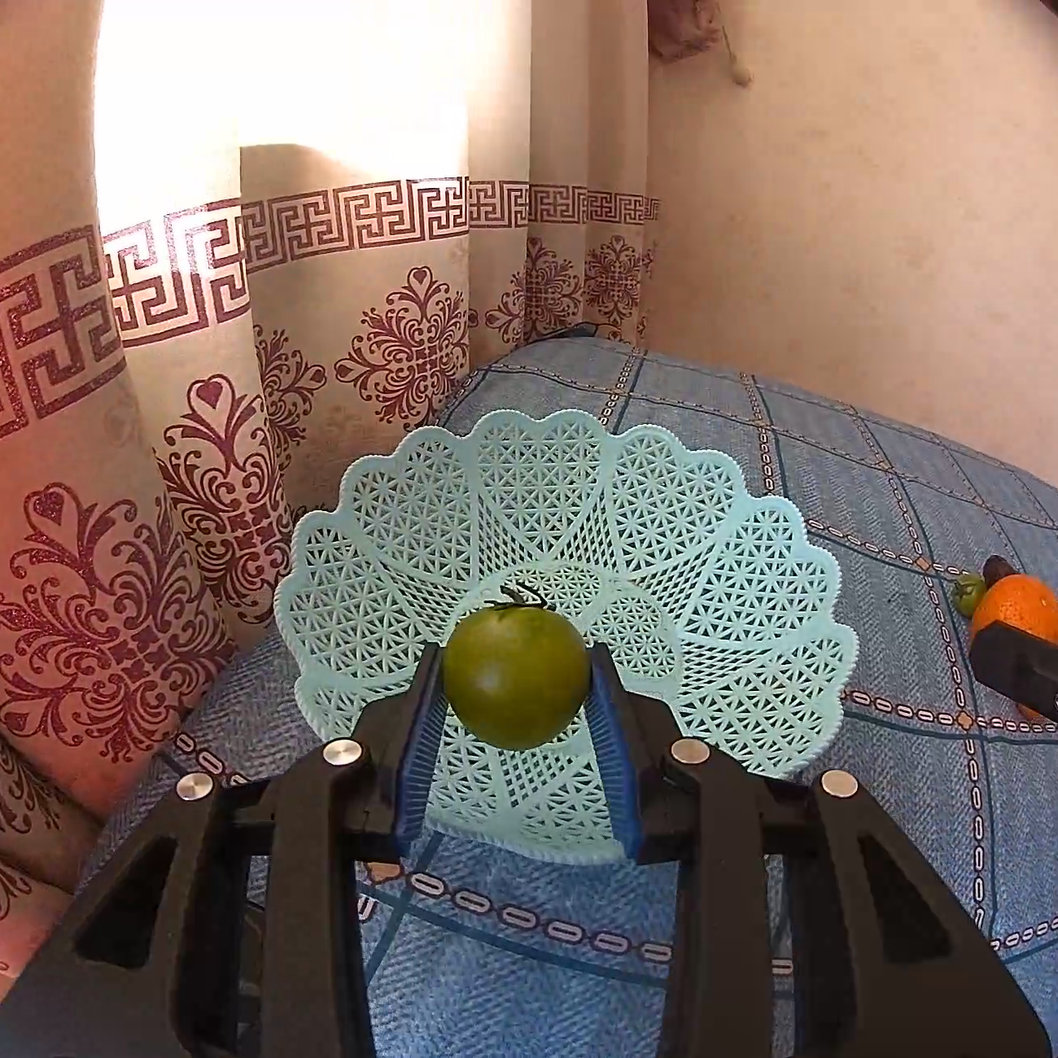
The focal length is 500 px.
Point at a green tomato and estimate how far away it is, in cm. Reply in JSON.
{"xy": [516, 678], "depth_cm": 10.2}
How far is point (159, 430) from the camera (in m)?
0.168
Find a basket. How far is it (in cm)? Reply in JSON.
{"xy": [722, 570], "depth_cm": 22.3}
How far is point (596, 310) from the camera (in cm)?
72.8
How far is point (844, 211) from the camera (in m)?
0.716
